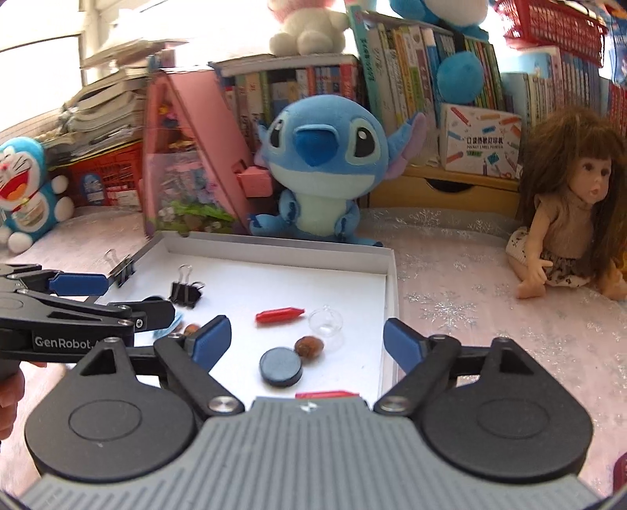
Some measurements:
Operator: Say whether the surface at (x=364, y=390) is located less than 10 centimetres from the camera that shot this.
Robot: no
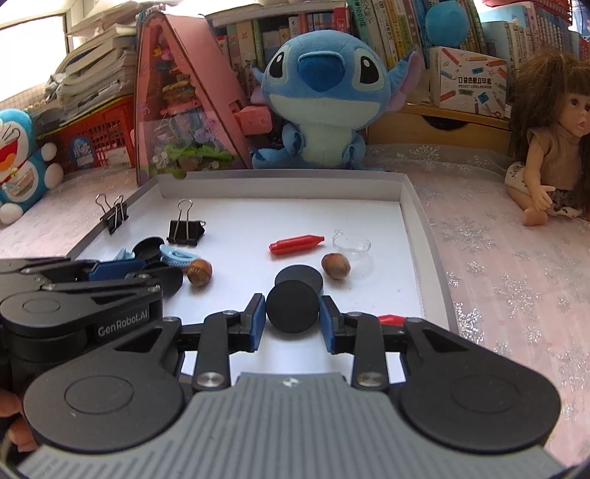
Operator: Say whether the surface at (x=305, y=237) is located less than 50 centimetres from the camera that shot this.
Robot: yes
